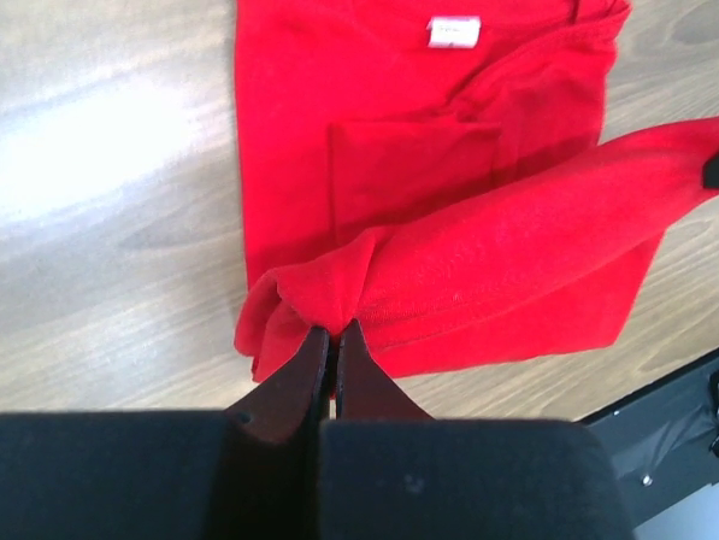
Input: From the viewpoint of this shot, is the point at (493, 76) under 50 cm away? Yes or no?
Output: Yes.
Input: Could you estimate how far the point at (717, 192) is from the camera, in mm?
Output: Its depth is about 233 mm.
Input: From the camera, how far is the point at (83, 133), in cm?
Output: I'd say 23.3 cm.
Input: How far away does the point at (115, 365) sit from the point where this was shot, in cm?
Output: Roughly 26.3 cm from the viewpoint.
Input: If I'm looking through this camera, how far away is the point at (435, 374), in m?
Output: Looks like 0.325 m.
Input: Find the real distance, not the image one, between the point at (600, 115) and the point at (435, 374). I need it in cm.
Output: Just about 20.3 cm.
